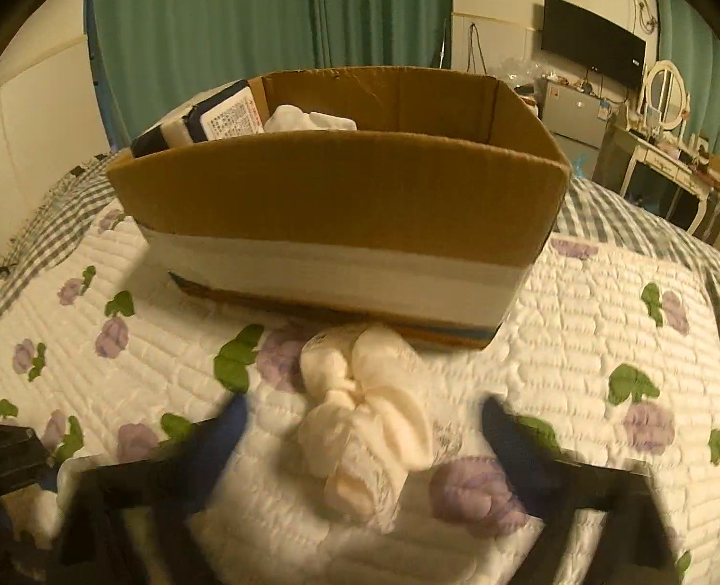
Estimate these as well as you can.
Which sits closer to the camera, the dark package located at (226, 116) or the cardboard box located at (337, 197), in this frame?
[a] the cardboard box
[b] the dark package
a

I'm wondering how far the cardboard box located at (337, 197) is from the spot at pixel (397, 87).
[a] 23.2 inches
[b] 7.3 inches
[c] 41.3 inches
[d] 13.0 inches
b

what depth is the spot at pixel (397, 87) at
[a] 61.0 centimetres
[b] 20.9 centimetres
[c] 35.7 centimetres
b

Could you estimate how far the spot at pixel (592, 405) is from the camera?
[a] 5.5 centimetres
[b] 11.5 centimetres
b

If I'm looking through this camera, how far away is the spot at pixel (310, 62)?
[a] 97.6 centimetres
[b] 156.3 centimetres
b

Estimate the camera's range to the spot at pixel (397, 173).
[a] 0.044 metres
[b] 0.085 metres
b

